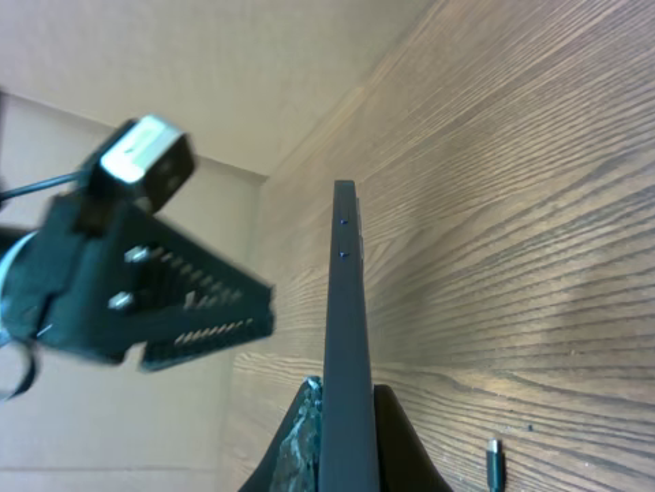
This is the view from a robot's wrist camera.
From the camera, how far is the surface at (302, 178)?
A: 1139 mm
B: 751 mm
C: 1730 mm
B: 751 mm
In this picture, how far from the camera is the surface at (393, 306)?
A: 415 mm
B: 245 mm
A: 415 mm
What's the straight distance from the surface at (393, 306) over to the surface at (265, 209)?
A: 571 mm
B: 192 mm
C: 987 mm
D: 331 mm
A: 571 mm
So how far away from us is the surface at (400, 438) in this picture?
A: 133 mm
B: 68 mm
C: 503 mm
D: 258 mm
B: 68 mm
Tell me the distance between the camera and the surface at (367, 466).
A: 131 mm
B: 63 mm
B: 63 mm
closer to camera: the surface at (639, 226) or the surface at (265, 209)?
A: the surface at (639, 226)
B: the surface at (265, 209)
A: the surface at (639, 226)
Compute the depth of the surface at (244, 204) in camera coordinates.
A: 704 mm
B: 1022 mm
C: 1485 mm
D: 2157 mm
B: 1022 mm
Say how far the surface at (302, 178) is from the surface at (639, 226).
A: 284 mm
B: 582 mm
B: 582 mm
